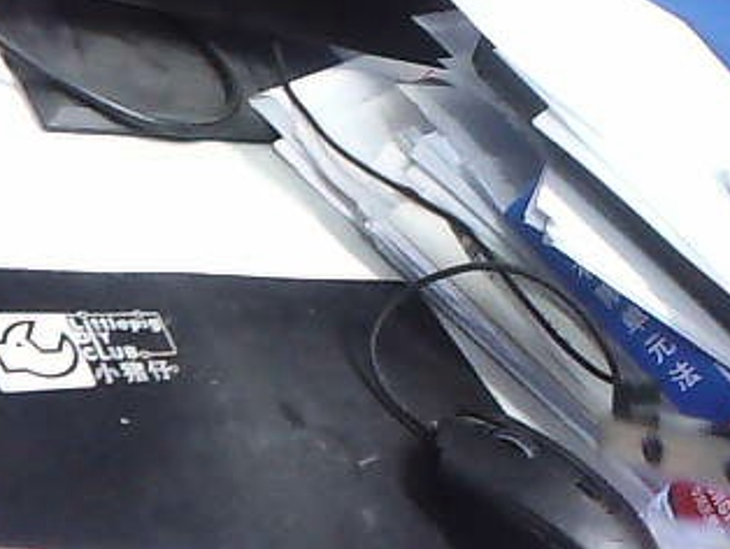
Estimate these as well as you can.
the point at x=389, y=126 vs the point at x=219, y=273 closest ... the point at x=219, y=273
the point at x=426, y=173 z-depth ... 52.0 cm
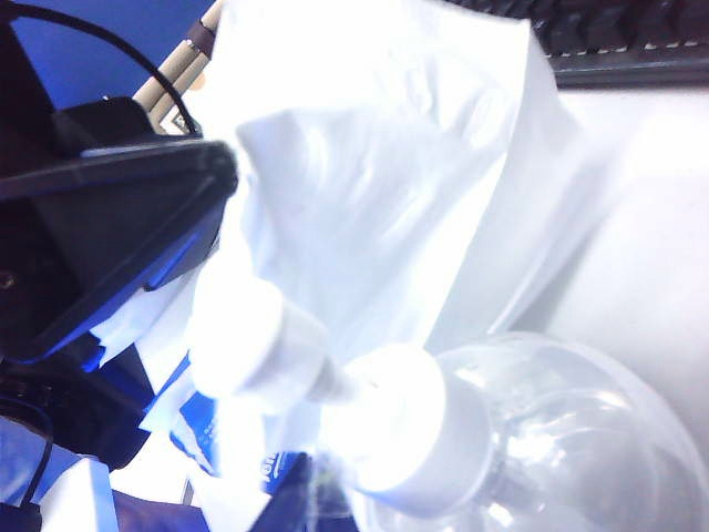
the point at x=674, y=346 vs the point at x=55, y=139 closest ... the point at x=55, y=139
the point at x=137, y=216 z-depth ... 12.3 cm
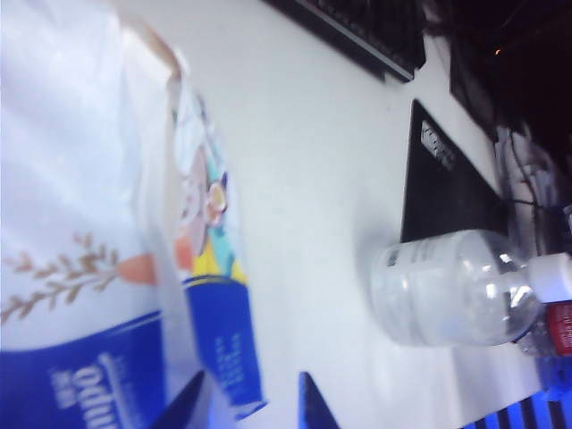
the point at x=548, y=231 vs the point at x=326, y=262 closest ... the point at x=326, y=262
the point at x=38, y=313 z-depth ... 11.6 cm
